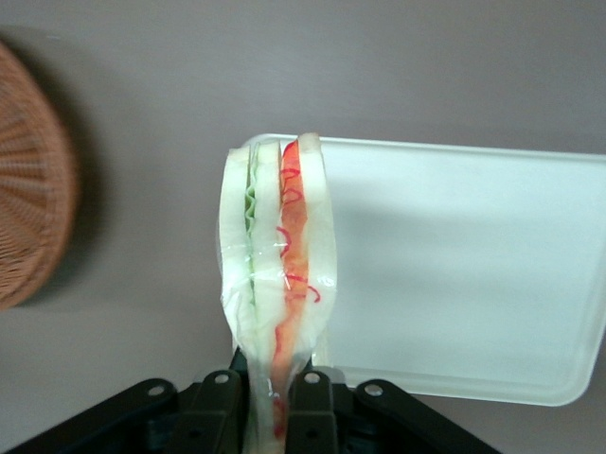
1. Depth of the spot at pixel [264, 103] from the viewer (millimeters)? Format: JSON
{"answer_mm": 349}
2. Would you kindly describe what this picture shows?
A black gripper holds a sandwich in clear wrapping over a grey surface, with a white tray on the right and part of a brown wicker basket on the left.
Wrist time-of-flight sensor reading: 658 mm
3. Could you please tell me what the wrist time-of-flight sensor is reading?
It reads 658 mm.
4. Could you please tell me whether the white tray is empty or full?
The white tray looks empty.
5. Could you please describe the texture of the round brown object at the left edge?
It has a woven, wicker-like texture.
6. Based on this photo, what's the distance between the spot at pixel [34, 137] and the spot at pixel [109, 301] (millimeters)? Format: JSON
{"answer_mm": 184}
